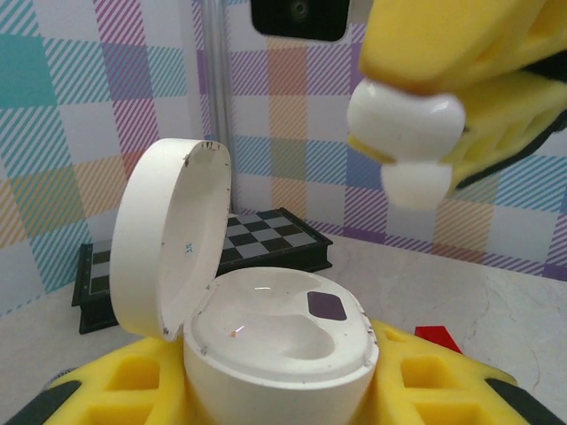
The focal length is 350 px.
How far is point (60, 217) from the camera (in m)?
0.521
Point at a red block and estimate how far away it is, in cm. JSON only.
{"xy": [434, 334], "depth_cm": 36.3}
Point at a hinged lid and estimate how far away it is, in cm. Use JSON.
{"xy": [160, 274], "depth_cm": 5.7}
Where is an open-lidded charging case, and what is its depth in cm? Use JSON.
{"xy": [280, 345], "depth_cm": 6.1}
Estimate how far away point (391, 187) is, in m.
0.069
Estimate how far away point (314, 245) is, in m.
0.529
